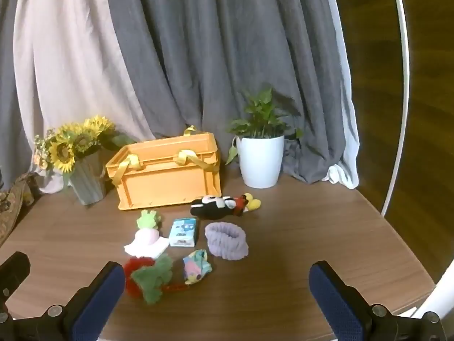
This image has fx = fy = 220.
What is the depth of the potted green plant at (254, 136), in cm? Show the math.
Physical size ≈ 13.6 cm
Edges: (234, 133), (284, 141)
Apparent size = sqrt((284 - 234)^2 + (141 - 133)^2) = 51 px
Distance from the camera = focal length * physical size / apparent size = 220 * 13.6 / 51 = 58.7 cm
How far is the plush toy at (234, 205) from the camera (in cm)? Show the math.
Physical size ≈ 16.6 cm
Edges: (190, 209), (260, 204)
Apparent size = sqrt((260 - 190)^2 + (209 - 204)^2) = 70 px
Distance from the camera = focal length * physical size / apparent size = 220 * 16.6 / 70 = 52.2 cm
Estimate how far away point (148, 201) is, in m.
0.60
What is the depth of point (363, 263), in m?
0.36
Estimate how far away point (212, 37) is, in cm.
51.7
